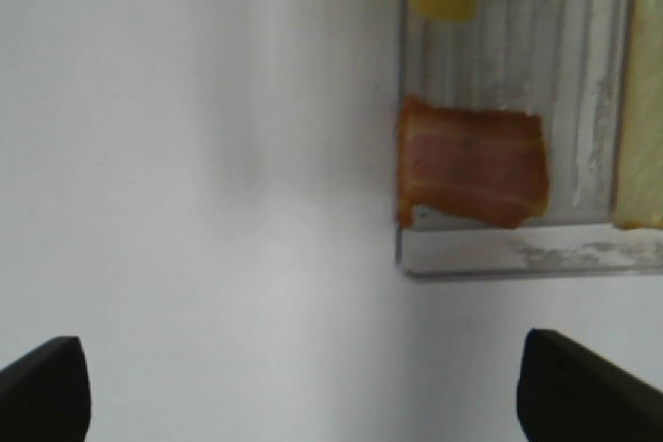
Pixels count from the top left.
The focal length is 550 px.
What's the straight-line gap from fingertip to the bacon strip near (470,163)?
0.153 m from the fingertips.
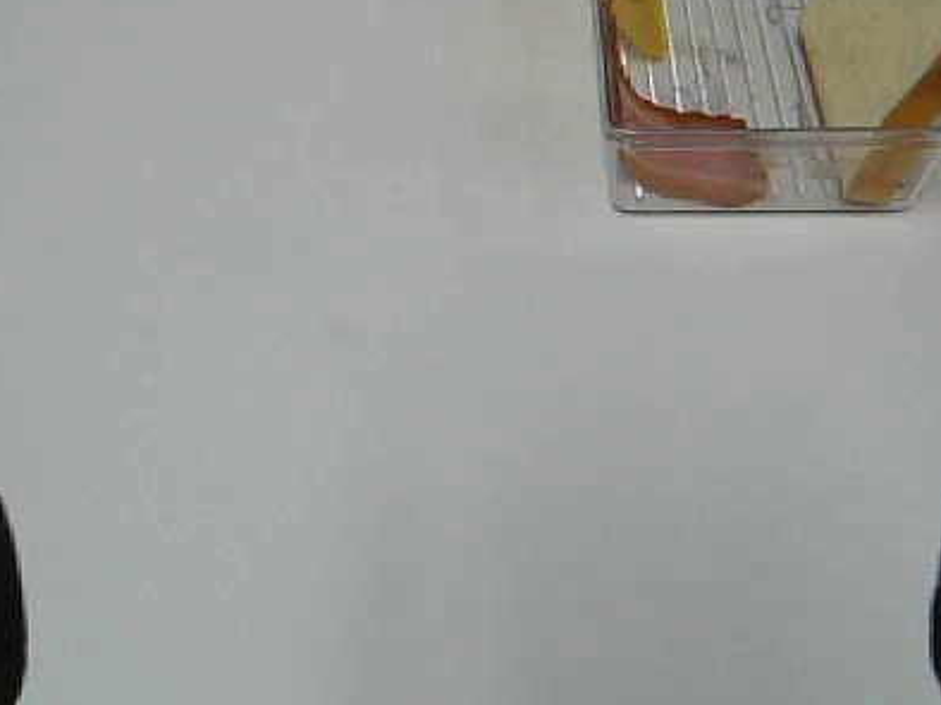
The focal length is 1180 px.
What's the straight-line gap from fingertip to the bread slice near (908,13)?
0.383 m from the fingertips.
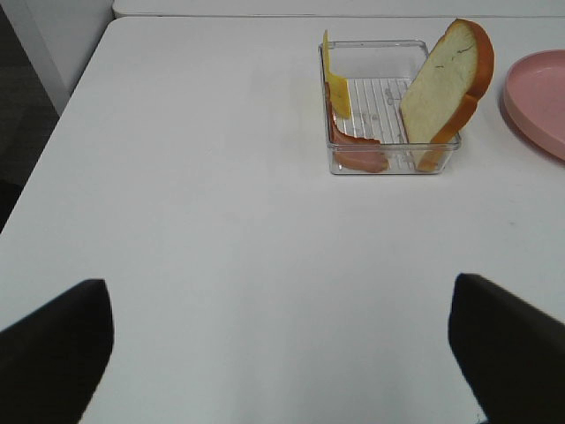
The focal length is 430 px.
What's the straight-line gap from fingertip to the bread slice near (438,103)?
0.383 m from the fingertips.
